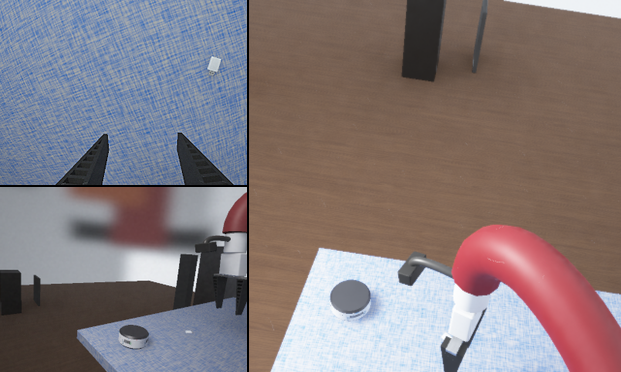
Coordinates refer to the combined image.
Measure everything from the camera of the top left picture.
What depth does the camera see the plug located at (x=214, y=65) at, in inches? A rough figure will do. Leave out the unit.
10

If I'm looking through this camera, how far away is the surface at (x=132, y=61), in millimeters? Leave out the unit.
272

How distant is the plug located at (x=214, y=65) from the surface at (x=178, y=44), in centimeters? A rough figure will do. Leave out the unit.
6

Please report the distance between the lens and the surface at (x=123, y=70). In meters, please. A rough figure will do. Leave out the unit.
0.28

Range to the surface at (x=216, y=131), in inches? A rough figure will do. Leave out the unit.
12

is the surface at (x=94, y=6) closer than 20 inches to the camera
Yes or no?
Yes

